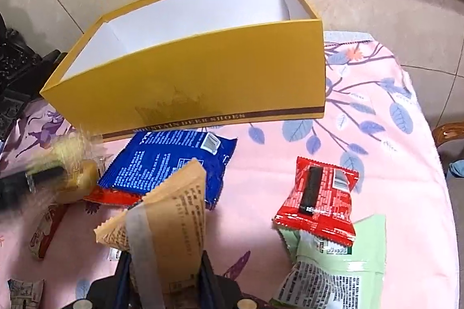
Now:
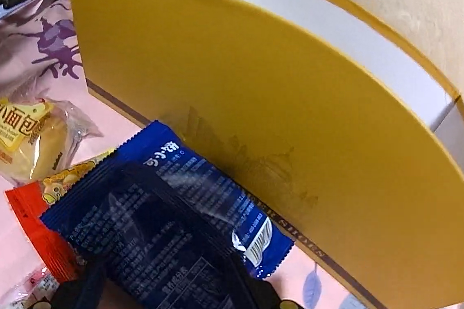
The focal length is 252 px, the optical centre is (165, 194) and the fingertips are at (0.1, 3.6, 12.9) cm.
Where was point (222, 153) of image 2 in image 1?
[161, 113]
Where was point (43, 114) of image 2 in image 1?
[80, 160]
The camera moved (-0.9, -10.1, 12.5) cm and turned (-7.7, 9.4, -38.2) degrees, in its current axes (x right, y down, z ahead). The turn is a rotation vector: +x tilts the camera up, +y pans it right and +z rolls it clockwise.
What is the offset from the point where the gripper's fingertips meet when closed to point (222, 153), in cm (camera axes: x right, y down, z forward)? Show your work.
In image 1: (161, 113)
Lens distortion: too large to triangulate
Estimated depth ≈ 14.3 cm
Right of the camera = (x − centre x) × depth ÷ focal length = (222 − 165) × 14.3 ÷ 252 = 3.2 cm
Down from the camera = (y − centre y) × depth ÷ focal length = (153 − 194) × 14.3 ÷ 252 = -2.3 cm
Offset = (right, down, depth) − fingertips = (3.2, -2.3, 14.3) − (0.1, 3.6, 12.9) = (3.1, -5.9, 1.4) cm
If I closed now, would that point be between the fingertips? no
